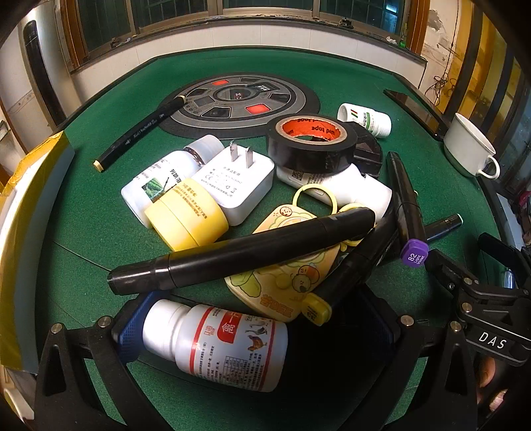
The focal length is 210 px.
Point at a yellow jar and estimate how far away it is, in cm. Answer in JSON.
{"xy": [189, 219], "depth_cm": 10.3}
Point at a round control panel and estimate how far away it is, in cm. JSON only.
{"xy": [239, 99], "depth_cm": 23.9}
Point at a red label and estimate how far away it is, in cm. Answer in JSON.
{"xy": [219, 345], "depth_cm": 7.2}
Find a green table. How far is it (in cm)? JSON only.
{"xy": [100, 232], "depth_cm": 14.8}
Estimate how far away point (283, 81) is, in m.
0.28
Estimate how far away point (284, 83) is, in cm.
27.9
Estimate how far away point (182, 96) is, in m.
0.24
